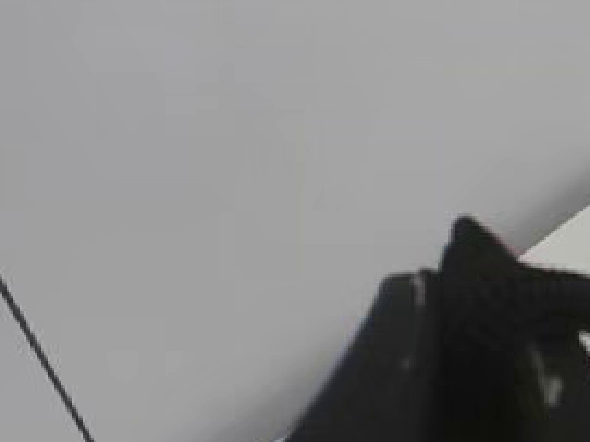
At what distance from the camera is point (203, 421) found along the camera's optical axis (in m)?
0.472

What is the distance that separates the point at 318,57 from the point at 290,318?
117 millimetres

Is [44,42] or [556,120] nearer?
[44,42]

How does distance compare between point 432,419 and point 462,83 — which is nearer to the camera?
point 432,419

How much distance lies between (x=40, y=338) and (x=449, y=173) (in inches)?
7.39

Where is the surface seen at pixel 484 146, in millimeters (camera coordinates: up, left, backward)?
(34, -88, -494)

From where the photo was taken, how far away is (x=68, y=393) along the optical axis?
1.415 ft

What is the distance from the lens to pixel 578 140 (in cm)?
52.7

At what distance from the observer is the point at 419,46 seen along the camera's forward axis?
0.450 meters

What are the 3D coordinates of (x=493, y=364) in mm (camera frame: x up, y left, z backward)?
(-13, -18, -100)

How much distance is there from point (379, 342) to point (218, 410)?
38.1 centimetres

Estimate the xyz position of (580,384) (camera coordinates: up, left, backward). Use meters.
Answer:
(-0.014, -0.024, -0.093)

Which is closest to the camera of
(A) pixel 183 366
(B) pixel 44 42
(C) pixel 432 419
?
(C) pixel 432 419

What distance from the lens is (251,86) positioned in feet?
1.364

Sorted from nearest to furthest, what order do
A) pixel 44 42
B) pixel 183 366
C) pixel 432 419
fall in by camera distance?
pixel 432 419 < pixel 44 42 < pixel 183 366

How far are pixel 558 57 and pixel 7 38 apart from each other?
0.256m

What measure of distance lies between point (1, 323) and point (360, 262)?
0.501ft

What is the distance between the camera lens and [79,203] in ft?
1.312

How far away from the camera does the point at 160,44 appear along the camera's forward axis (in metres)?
0.389

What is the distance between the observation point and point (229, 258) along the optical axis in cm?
44.4

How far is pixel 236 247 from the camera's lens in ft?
1.457

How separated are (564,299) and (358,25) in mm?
333
